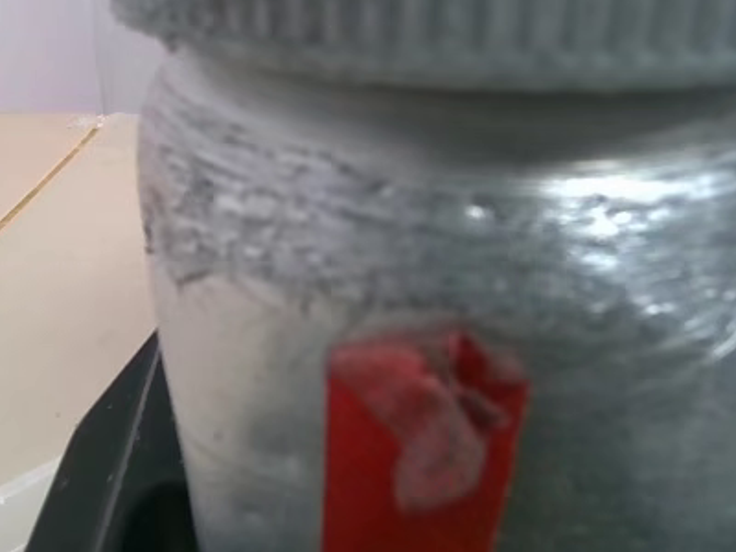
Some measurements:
Of point (13,229) and point (192,488), the camera is closer to point (192,488).
Looking at point (149,403) and point (600,52), the one further back is point (149,403).
The camera's distance to point (370,385) comes out to 5.6 cm.
The distance from the camera to point (34,229) is 46.0 cm.
Point (499,446) appears at a camera distance of 5.7 cm.
The 3D distance between point (370,385) and point (192,488) comes to 2.0 cm.
